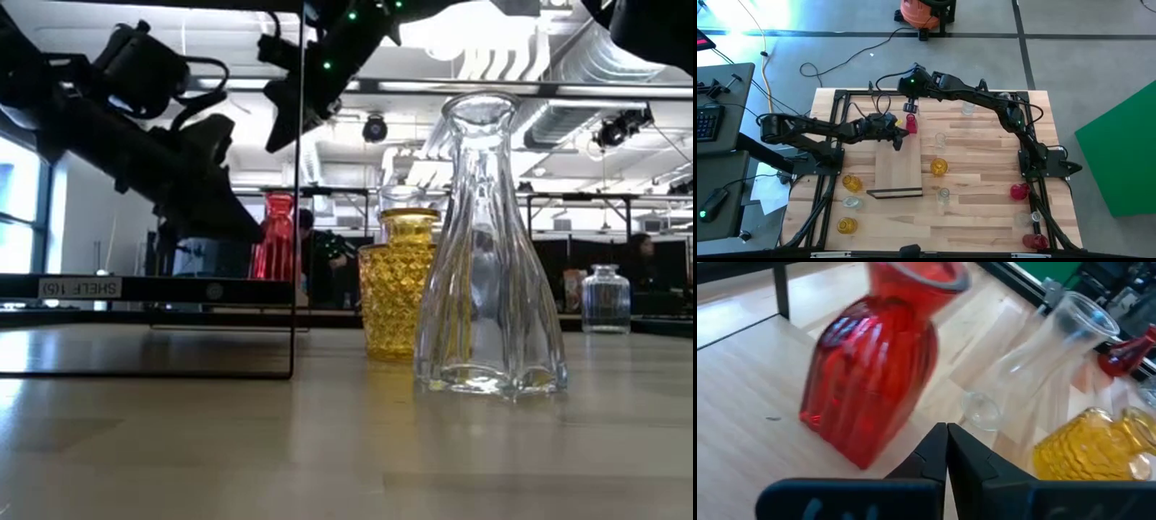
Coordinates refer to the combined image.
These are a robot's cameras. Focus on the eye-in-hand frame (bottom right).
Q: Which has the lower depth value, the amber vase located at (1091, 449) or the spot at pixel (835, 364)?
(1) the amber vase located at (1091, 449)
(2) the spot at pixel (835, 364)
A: (2)
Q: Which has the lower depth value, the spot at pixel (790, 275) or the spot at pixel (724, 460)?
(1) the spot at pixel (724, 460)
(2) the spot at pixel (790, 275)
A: (1)
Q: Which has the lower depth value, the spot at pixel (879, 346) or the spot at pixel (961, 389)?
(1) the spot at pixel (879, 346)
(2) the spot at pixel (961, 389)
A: (1)
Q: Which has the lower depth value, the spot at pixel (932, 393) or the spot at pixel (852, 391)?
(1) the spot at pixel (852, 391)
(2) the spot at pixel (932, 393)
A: (1)
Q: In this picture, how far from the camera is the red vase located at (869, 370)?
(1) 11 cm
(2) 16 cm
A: (1)
